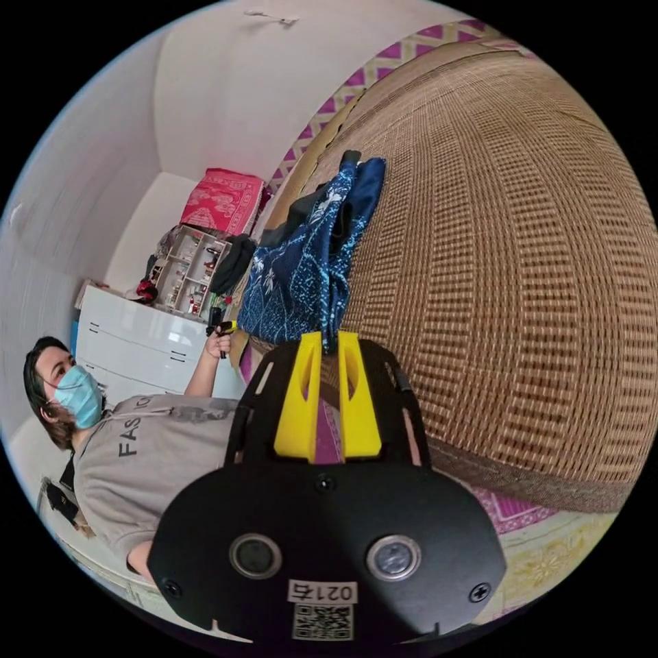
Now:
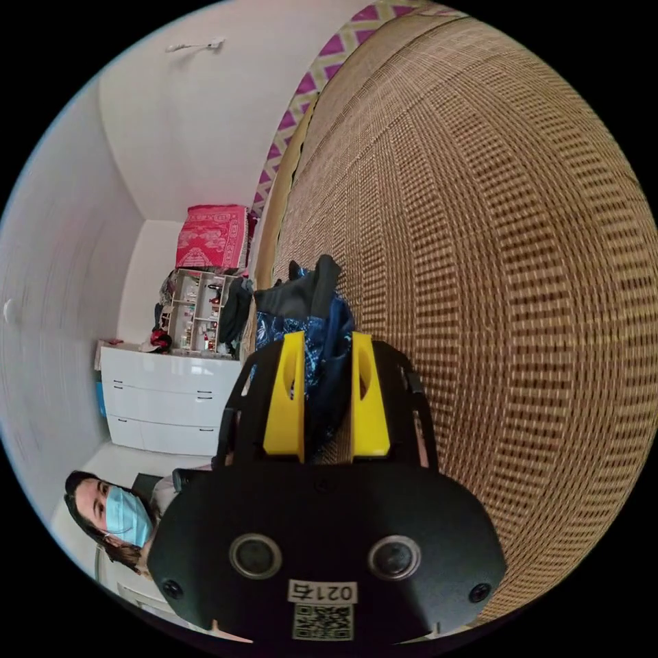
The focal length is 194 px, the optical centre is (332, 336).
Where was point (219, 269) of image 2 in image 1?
[222, 234]
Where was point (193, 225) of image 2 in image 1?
[208, 185]
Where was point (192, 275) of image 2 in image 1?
[194, 234]
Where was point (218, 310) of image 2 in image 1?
[211, 274]
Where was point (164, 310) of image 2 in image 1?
[157, 263]
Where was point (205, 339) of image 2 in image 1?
[191, 302]
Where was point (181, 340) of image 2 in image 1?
[167, 297]
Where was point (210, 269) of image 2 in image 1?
[213, 232]
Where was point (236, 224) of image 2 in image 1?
[250, 194]
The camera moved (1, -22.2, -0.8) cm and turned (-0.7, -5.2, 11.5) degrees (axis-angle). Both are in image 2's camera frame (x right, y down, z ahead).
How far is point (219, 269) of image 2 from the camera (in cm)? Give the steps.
Match in image 1: (222, 234)
Lens distortion: too large to triangulate
Estimated depth ≈ 284.2 cm
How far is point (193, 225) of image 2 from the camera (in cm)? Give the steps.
Match in image 1: (208, 185)
Lens distortion: too large to triangulate
Estimated depth ≈ 246.3 cm
